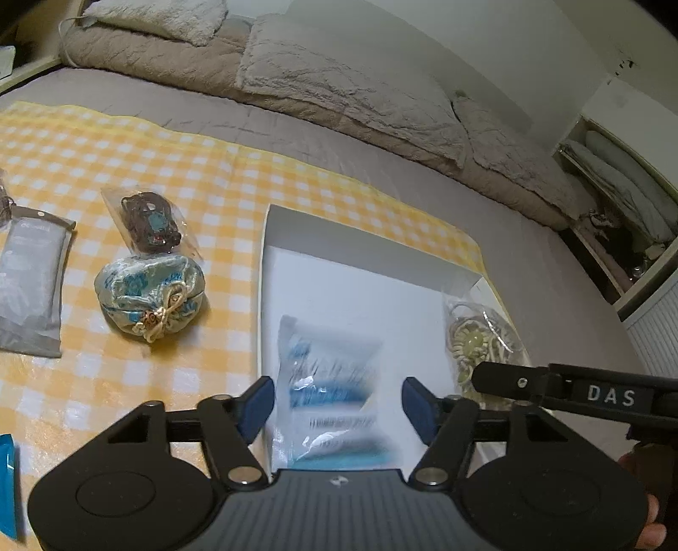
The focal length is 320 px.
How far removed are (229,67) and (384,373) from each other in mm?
742

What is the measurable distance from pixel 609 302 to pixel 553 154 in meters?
0.816

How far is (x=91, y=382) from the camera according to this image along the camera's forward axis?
0.533 feet

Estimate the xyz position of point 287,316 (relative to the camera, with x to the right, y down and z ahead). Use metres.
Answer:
(-0.045, 0.007, 0.281)

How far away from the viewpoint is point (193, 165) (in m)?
0.364

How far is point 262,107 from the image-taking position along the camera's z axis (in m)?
0.628

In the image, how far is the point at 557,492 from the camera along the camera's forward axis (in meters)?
0.045

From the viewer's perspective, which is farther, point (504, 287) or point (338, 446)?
point (504, 287)

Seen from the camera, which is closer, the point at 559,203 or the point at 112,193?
the point at 112,193

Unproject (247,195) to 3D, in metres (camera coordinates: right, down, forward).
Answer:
(-0.117, -0.145, 0.375)

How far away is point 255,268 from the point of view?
301 millimetres

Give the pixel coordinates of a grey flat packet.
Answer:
(30, 276)

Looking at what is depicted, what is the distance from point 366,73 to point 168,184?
0.692m

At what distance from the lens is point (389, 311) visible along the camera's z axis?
1.147 feet

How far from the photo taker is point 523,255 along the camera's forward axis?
0.744 metres

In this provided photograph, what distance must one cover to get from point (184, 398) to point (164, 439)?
0.139 metres

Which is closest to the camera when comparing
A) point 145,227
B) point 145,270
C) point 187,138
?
point 145,270

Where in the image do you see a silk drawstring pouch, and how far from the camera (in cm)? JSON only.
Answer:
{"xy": [148, 293], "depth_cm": 19.5}

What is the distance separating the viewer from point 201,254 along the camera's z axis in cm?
28.4
